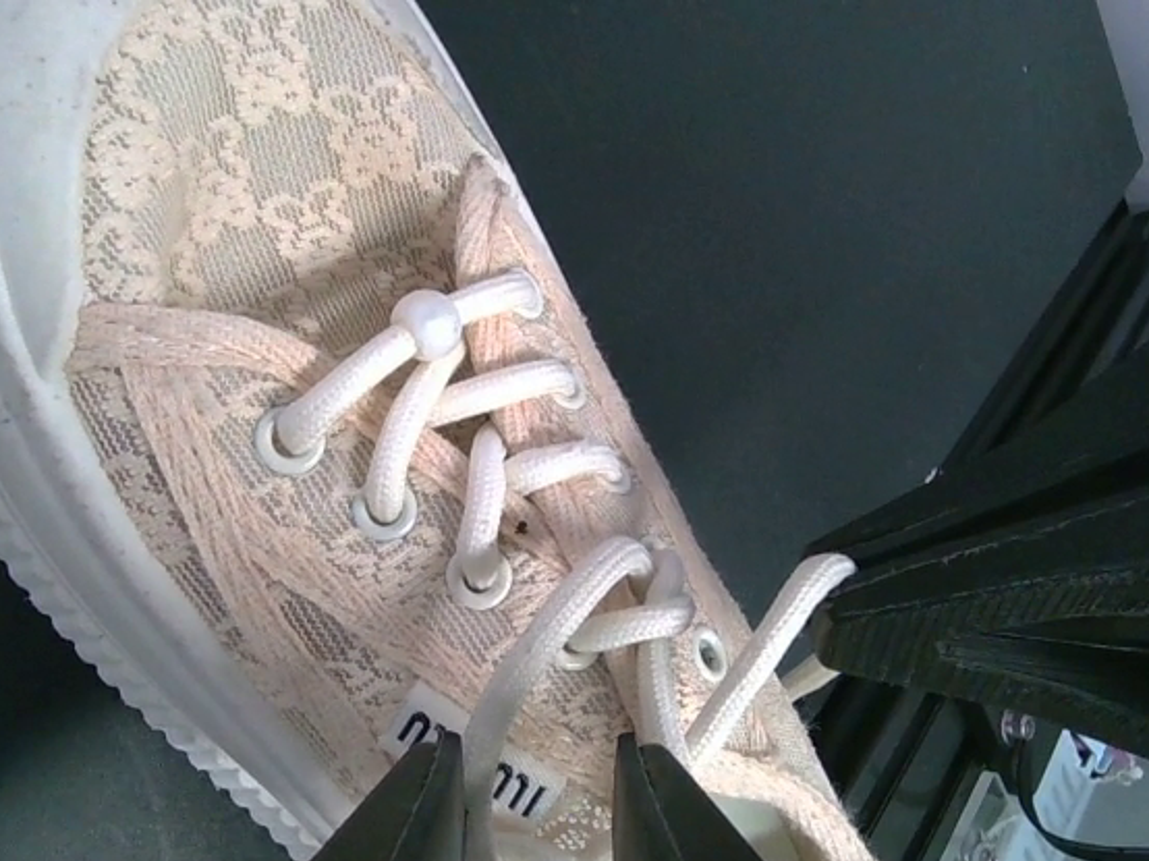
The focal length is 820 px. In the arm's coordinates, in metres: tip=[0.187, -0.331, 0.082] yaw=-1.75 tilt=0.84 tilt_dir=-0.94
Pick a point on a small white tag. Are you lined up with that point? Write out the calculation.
Small white tag: at (527, 787)
Going straight down, the gripper lands at: (509, 776)
Gap right in the picture ≈ 0.008 m
Gap up in the picture ≈ -0.004 m
Picture right, in the arm's axes = (cos(yaw), sin(yaw)) = (cos(-1.75), sin(-1.75)) = (-0.178, -0.984)
Picture up, in the arm's axes = (-sin(yaw), cos(yaw)) = (0.984, -0.178)
Move = gap right × picture right + gap up × picture up = 0.008 × (-0.178, -0.984) + (-0.004) × (0.984, -0.178) = (-0.005, -0.007) m
New position = tip + move = (0.187, -0.331) + (-0.005, -0.007) = (0.182, -0.338) m
Length of the move = √((-0.005)² + (-0.007)²) = 0.009 m
Lined up (within 0.02 m)? 0.009 < 0.02, so yes
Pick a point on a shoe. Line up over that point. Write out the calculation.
Shoe: at (251, 372)
Going straight down, the gripper lands at: (509, 776)
Gap right in the picture ≈ -0.027 m
Gap up in the picture ≈ 0.050 m
Picture right, in the arm's axes = (cos(yaw), sin(yaw)) = (cos(-1.75), sin(-1.75)) = (-0.178, -0.984)
Picture up, in the arm's axes = (-sin(yaw), cos(yaw)) = (0.984, -0.178)
Move = gap right × picture right + gap up × picture up = -0.027 × (-0.178, -0.984) + 0.050 × (0.984, -0.178) = (0.054, 0.018) m
New position = tip + move = (0.187, -0.331) + (0.054, 0.018) = (0.241, -0.313) m
Length of the move = √(0.054² + 0.018²) = 0.057 m
Lined up before the move (within 0.02 m)? 0.057 ≥ 0.02, so no
